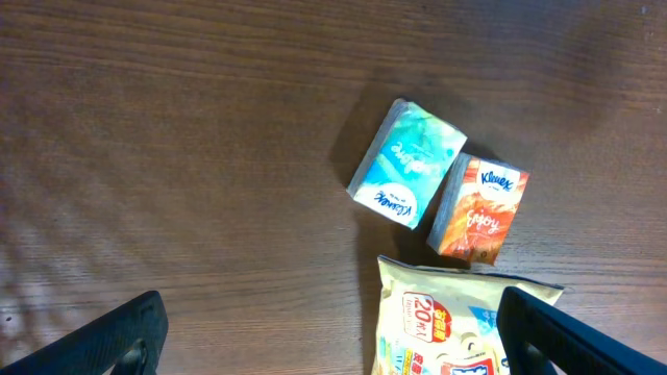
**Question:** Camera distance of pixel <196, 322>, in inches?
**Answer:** Roughly 10.0 in.

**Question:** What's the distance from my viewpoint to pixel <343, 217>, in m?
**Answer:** Around 0.255 m.

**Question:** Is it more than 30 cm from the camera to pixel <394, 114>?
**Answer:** no

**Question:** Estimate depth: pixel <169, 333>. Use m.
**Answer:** Close to 0.252 m.

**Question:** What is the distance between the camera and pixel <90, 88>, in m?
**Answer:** Around 0.206 m.

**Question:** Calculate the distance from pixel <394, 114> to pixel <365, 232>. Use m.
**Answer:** About 0.092 m apart.

